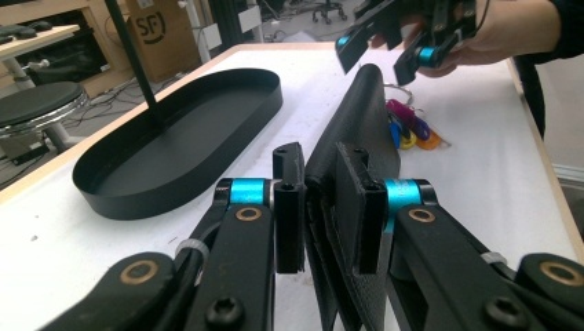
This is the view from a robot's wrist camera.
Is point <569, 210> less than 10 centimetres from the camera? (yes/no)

no

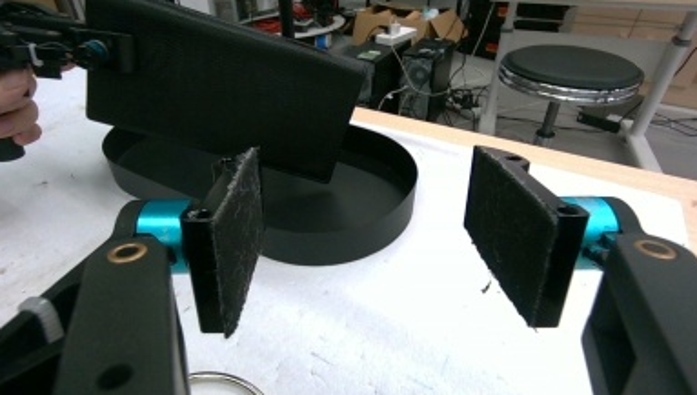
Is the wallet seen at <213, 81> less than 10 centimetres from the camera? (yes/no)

no

